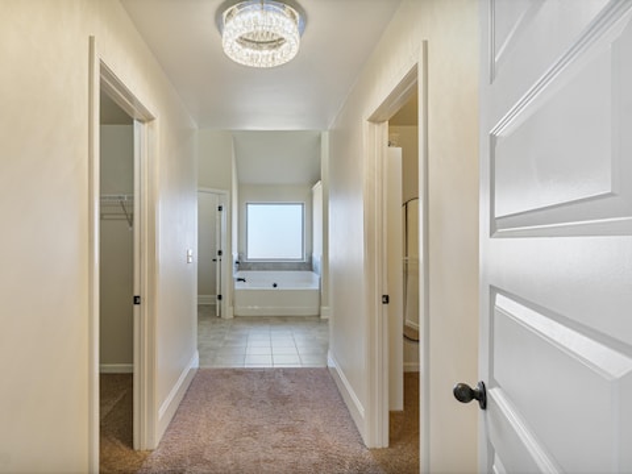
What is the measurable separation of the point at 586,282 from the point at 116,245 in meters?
3.57

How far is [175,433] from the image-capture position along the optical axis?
89.9 inches

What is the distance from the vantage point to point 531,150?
0.68m

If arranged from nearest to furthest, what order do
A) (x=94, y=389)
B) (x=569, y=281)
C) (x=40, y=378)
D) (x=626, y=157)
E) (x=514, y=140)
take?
(x=626, y=157) < (x=569, y=281) < (x=514, y=140) < (x=40, y=378) < (x=94, y=389)

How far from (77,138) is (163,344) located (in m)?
1.50

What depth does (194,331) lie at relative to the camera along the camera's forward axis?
3.36m

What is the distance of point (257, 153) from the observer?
6263mm

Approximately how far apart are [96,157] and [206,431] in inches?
73.7

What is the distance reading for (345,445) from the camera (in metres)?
2.28

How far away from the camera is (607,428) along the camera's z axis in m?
0.51

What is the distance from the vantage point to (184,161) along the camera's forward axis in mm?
2936

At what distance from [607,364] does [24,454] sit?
1.28 meters

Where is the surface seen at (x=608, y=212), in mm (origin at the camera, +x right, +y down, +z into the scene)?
(354, -30, 498)

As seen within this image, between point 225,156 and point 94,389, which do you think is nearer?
point 94,389

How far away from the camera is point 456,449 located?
4.25 ft

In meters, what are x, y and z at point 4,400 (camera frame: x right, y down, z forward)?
(-0.77, 0.40, 0.83)

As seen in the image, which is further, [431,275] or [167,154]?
[167,154]

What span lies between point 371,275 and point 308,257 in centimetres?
508

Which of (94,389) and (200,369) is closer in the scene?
(94,389)

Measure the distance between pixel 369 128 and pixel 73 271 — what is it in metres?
1.80

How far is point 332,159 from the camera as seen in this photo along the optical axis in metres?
3.50

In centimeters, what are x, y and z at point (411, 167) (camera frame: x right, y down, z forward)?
(93, -69, 384)

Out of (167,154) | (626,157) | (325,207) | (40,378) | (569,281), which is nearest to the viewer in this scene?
(626,157)
